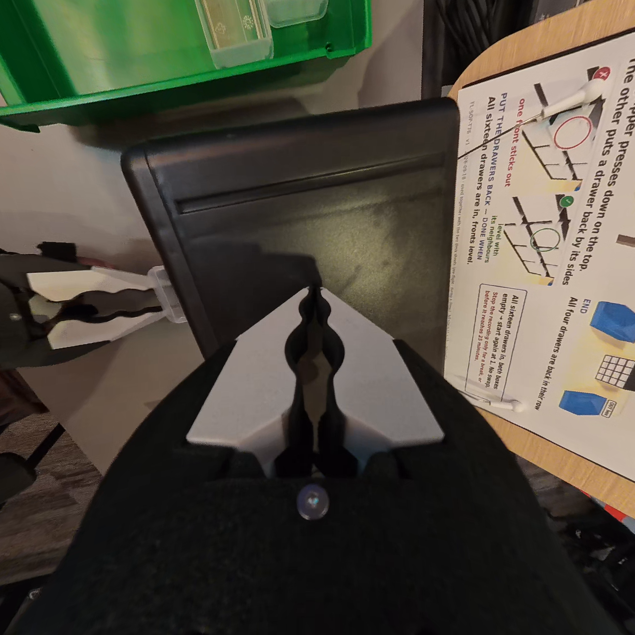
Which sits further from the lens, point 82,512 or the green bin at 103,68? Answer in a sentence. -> Seen from the camera, of the green bin at 103,68 and point 82,512 the further one is point 82,512.
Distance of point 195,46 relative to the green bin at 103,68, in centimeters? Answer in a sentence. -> The vector from the green bin at 103,68 to point 195,46 has a length of 8.9 centimeters.
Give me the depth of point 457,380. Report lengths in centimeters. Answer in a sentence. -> Point 457,380 sits 29.1 centimeters from the camera.
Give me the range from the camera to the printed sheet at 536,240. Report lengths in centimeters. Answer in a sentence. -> The camera sees the printed sheet at 536,240 at a depth of 19.5 centimeters.
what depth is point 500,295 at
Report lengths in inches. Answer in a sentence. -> In camera coordinates, point 500,295 has a depth of 8.9 inches.
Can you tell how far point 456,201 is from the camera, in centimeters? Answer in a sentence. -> Seen from the camera, point 456,201 lies at a depth of 22.1 centimeters.
